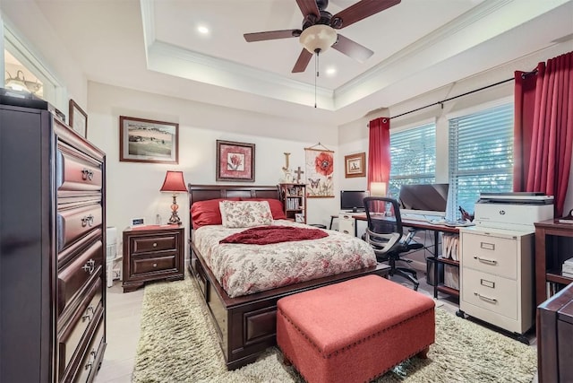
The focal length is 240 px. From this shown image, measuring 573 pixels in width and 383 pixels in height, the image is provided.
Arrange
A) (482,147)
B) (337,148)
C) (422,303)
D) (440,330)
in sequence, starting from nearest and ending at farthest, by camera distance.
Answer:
(422,303)
(440,330)
(482,147)
(337,148)

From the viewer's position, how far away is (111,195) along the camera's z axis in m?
3.19

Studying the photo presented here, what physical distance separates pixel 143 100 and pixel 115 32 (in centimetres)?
131

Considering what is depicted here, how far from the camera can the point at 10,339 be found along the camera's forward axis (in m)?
0.73

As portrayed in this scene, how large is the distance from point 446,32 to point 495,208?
188cm

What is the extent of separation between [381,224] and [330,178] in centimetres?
221

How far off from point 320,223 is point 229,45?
3422mm

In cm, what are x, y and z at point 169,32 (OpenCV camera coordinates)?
(-129, -175, 265)

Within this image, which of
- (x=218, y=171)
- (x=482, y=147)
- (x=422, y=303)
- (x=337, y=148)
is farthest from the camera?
(x=337, y=148)

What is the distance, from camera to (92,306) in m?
1.28

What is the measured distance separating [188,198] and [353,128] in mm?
3342

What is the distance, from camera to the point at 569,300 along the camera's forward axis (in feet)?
2.01

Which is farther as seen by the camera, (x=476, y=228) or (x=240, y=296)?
(x=476, y=228)

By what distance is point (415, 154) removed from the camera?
12.3 feet

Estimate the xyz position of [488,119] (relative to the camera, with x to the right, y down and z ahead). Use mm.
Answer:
(2448, -869, 2906)

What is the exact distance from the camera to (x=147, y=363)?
1621 mm

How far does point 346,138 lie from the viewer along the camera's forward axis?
497 centimetres

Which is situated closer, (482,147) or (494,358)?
(494,358)

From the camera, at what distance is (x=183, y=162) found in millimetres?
3643

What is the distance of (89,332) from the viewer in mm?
1251

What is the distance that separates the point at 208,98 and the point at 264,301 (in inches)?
121

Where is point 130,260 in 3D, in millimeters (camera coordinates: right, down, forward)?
(-1828, 807, 2805)

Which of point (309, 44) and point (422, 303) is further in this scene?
point (309, 44)
